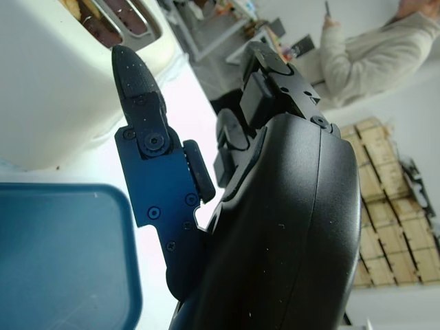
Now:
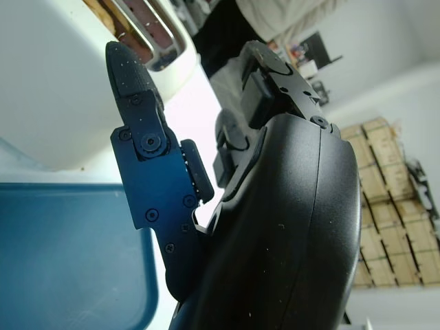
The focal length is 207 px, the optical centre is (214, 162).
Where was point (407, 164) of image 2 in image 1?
[401, 163]
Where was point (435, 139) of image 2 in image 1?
[428, 137]
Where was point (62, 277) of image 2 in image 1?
[34, 283]
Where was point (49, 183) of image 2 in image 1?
[20, 183]
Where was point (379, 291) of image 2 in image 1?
[378, 291]
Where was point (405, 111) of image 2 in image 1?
[398, 110]
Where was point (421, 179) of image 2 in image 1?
[415, 177]
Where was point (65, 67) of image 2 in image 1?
[21, 50]
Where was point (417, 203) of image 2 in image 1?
[413, 202]
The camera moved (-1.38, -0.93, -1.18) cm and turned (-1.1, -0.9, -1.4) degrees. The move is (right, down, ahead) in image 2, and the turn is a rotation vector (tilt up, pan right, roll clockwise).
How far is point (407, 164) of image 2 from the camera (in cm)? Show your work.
Same point in image 1: (401, 163)
Lens distortion: small
With the camera's turn undone = (401, 163) rotated by (1.1, 0.9, 1.4) degrees = (407, 164)
Shift in x = 407 - 407 = 0 px, too small to triangulate
Depth by eye ≈ 268.2 cm
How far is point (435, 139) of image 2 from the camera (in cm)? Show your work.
Same point in image 1: (428, 137)
Lens distortion: too large to triangulate
Depth by eye ≈ 253.7 cm
